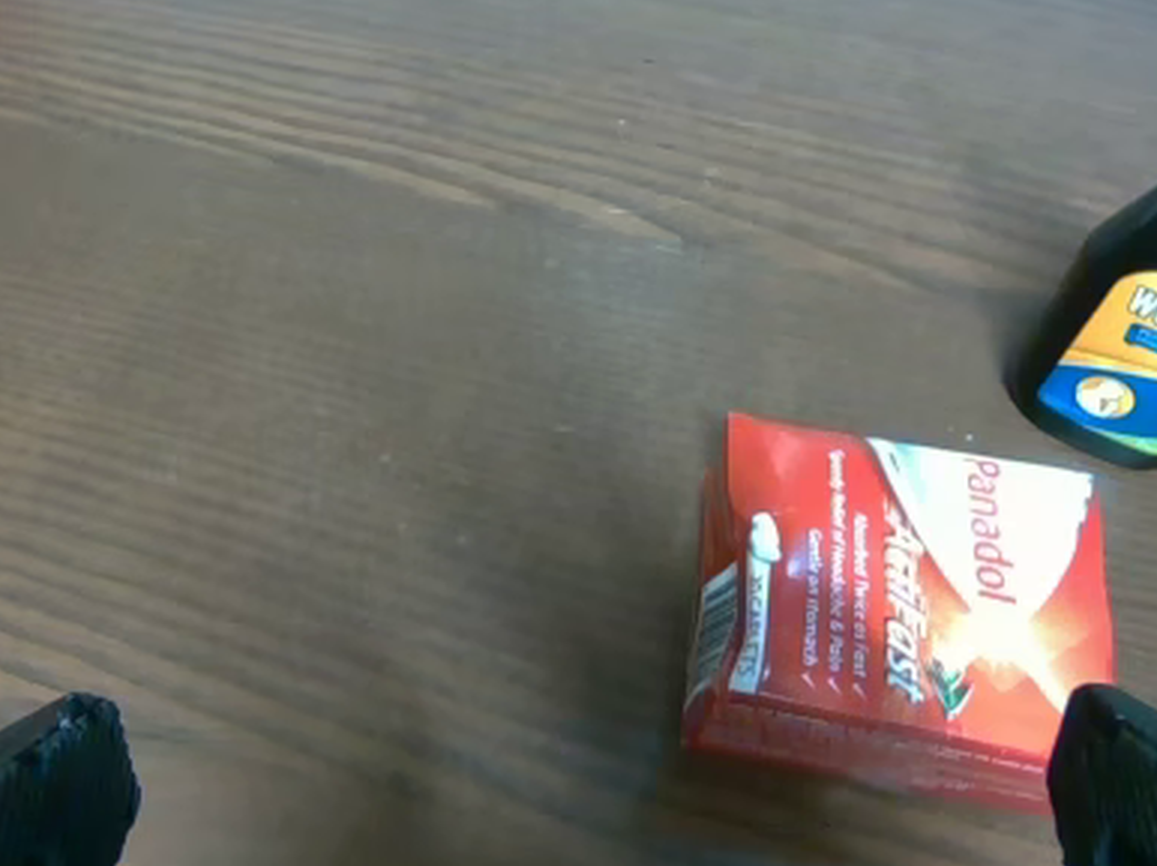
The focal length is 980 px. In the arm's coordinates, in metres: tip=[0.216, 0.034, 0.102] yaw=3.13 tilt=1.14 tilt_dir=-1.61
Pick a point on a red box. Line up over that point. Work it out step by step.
Red box: at (903, 624)
Spot straight below the gripper: below the image
Error right in the image ≈ 0.074 m
Error up in the image ≈ 0.054 m
Image right, in the arm's axes = (cos(yaw), sin(yaw)) = (cos(3.13), sin(3.13)) = (-1.000, 0.012)
Image up, in the arm's axes = (-sin(yaw), cos(yaw)) = (-0.012, -1.000)
Move = error right * image right + error up * image up = 0.074 * (-1.000, 0.012) + 0.054 * (-0.012, -1.000) = (-0.075, -0.053) m
Goal = tip + move = (0.216, 0.034) + (-0.075, -0.053) = (0.141, -0.019) m
Distance to move = sqrt((-0.075)^2 + (-0.053)^2) = 0.092 m
Lined up to begin with (within 0.02 m)? 0.092 >= 0.02, so no
